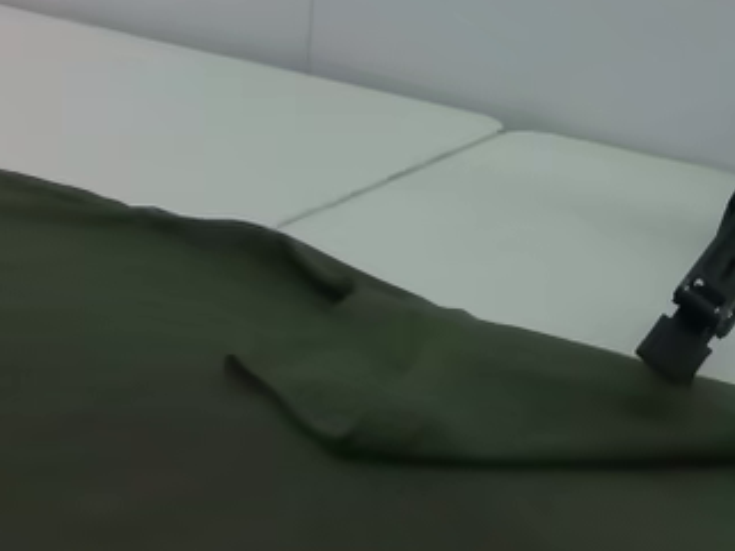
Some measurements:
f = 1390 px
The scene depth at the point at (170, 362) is 55.2 centimeters.
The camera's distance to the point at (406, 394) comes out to 53.8 centimeters.
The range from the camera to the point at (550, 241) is 73.6 centimeters.
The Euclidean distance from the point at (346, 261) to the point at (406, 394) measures 15.5 centimeters.
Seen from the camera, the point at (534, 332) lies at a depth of 60.0 centimeters.
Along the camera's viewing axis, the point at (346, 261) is 68.2 centimeters out.
